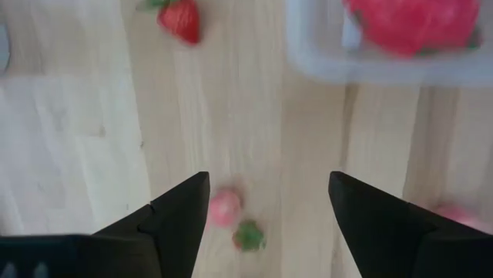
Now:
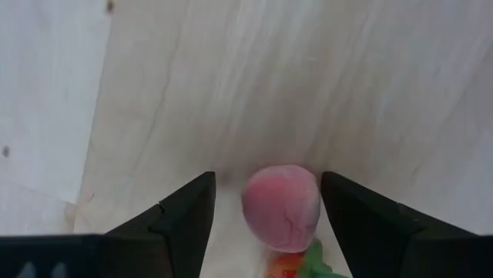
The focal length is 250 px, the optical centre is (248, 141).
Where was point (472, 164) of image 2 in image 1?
[302, 170]
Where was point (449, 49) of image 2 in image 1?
[265, 125]
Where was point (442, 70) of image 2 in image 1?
[267, 134]
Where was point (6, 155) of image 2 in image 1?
[127, 208]
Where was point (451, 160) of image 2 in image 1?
[292, 170]
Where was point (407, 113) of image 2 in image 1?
[262, 155]
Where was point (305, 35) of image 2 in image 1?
[209, 136]
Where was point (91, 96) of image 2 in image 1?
[147, 179]
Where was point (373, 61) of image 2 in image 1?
[238, 138]
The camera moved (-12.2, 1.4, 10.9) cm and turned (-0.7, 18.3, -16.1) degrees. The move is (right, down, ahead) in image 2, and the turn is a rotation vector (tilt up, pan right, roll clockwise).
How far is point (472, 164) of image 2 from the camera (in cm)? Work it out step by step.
Same point in image 1: (302, 170)
Lens distortion: small
With the camera's turn undone = (302, 170) rotated by (0.7, -18.3, 16.1) degrees = (213, 169)
Shift in x = 213 - 472 = -259 px
Pixels from centre = 213 - 248 = -35 px
Depth = (focal length * move right - pixels from centre * move ahead) / shift = (250 * (-12.2) - (-35) * 10.9) / (-259) = (-3050 - (-381.5)) / (-259) = -2668.5 / (-259) = 10.3 cm
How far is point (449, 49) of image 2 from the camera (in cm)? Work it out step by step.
Same point in image 1: (265, 125)
Lens distortion: small
With the camera's turn undone = (265, 125) rotated by (0.7, -18.3, 16.1) degrees = (189, 116)
Shift in x = 189 - 449 = -260 px
Pixels from centre = 189 - 248 = -59 px
Depth = (focal length * move right - pixels from centre * move ahead) / shift = (250 * (-12.2) - (-59) * 10.9) / (-260) = (-3050 - (-643.1)) / (-260) = -2406.9 / (-260) = 9.3 cm
